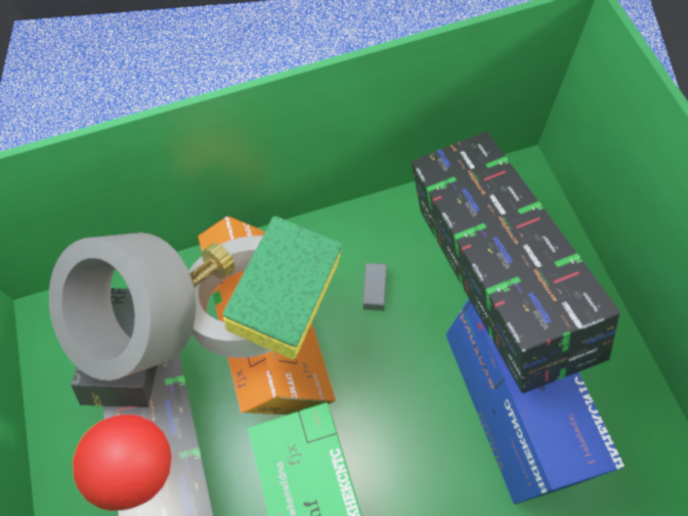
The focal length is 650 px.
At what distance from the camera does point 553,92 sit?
0.646m

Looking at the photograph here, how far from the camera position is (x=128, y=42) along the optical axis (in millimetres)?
822

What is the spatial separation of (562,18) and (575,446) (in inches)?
13.58

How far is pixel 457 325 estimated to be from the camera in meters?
0.596

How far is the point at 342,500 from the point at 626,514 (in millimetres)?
247

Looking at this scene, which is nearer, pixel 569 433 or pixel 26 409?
pixel 569 433

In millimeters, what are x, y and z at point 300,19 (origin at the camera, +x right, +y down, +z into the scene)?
(-55, -301, 825)

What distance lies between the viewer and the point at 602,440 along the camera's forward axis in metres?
0.508

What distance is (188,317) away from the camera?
48.2cm

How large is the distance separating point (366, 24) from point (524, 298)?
48.7 centimetres

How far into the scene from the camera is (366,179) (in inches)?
26.78

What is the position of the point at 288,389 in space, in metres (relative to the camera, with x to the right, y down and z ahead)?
(-0.046, 0.109, 0.541)

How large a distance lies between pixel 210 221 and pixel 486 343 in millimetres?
298

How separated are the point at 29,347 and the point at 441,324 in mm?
416

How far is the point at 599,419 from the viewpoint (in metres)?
0.515

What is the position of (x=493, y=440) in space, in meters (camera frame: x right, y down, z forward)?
(0.130, 0.159, 0.575)

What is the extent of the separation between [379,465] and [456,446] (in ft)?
0.234

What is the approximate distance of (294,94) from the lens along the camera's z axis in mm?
528

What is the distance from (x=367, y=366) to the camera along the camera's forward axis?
630 mm
